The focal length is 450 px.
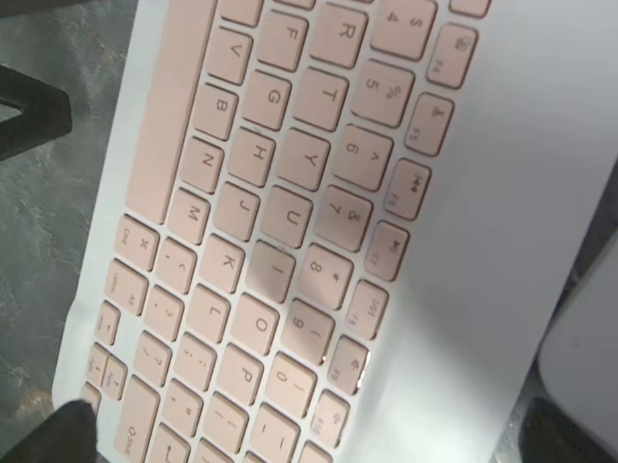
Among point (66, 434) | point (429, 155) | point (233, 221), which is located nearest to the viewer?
point (66, 434)

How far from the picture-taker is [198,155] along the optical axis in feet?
0.495

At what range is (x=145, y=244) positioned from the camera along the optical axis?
16.4 cm

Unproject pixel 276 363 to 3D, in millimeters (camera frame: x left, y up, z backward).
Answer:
(10, -38, -149)

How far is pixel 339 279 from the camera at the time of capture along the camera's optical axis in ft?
0.446

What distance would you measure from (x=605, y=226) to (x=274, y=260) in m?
0.090

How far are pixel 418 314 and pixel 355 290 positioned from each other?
1.9 cm

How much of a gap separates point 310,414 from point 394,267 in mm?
52

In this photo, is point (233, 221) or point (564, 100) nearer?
point (564, 100)

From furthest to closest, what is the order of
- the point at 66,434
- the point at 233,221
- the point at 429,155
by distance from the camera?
the point at 233,221, the point at 429,155, the point at 66,434

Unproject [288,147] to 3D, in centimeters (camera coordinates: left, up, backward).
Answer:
(0.6, 2.5, -13.7)

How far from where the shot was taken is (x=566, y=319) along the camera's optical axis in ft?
0.366

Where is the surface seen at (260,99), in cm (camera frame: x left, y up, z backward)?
(1.5, 3.9, -13.9)

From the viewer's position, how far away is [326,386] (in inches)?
5.61

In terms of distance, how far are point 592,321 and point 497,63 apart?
0.062 metres

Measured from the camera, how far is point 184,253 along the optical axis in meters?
0.157

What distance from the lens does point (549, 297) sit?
0.113 m

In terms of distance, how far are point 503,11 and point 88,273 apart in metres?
0.167

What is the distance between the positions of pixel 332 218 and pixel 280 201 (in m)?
0.018

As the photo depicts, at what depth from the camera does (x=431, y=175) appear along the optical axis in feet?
0.397

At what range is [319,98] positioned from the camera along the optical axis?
13.1 cm

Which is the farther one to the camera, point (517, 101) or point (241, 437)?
point (241, 437)

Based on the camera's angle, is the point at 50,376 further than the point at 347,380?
Yes
